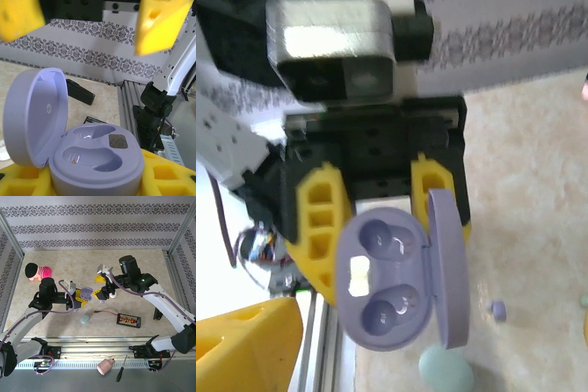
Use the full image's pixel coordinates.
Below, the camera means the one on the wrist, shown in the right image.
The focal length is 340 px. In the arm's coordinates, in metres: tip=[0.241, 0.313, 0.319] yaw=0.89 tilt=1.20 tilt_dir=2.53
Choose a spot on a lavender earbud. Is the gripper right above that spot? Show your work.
Lavender earbud: at (497, 308)
Where the gripper would land: (462, 345)
Gap right in the image ~ 0.003 m
Gap up in the image ~ 0.122 m
Image right, in the arm's axes = (cos(yaw), sin(yaw)) = (cos(0.89), sin(0.89)) = (0.629, 0.777)
Image up, in the arm's axes = (-sin(yaw), cos(yaw)) = (-0.777, 0.629)
Move = gap right * image right + gap up * image up = 0.003 * (0.629, 0.777) + 0.122 * (-0.777, 0.629) = (-0.093, 0.079) m
Goal = tip + move = (0.241, 0.313) + (-0.093, 0.079) = (0.148, 0.392) m
Length of the move = sqrt((-0.093)**2 + 0.079**2) = 0.122 m
Lined up (within 0.02 m)? 0.122 >= 0.02, so no
